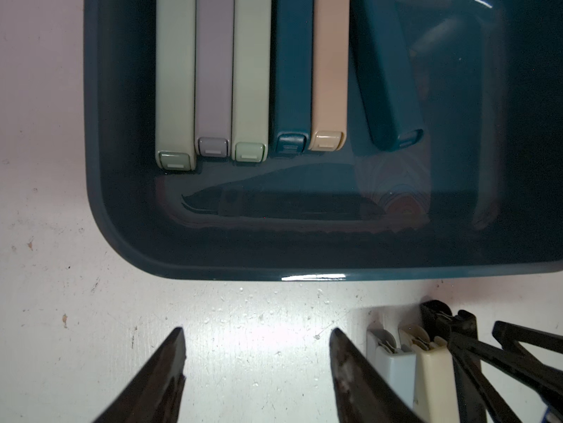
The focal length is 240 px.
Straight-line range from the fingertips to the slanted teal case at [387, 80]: 20.4 cm.
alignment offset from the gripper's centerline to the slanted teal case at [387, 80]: Right: 10.7 cm, then up: 8.8 cm.
